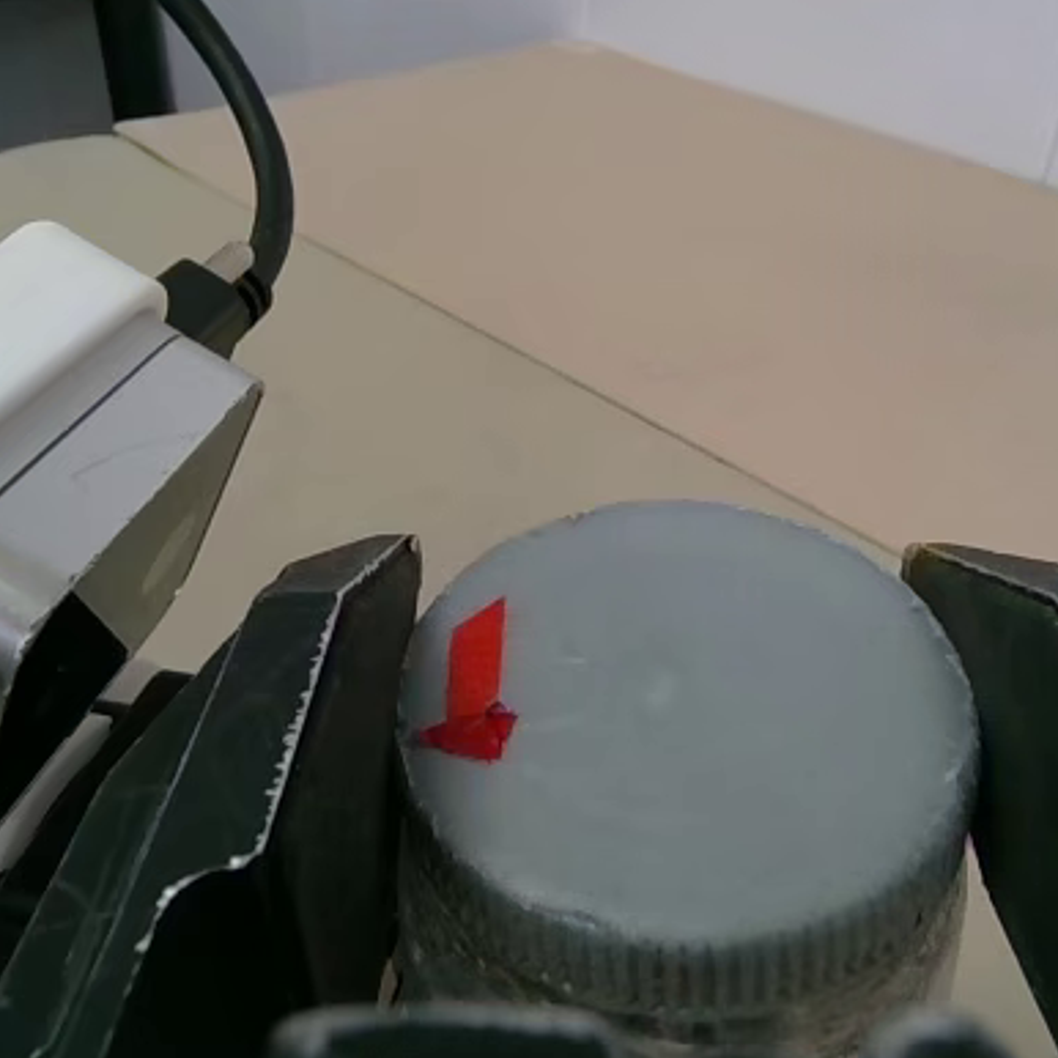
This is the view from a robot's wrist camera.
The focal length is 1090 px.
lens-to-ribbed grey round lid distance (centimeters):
7.8
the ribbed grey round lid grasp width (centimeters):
4.2
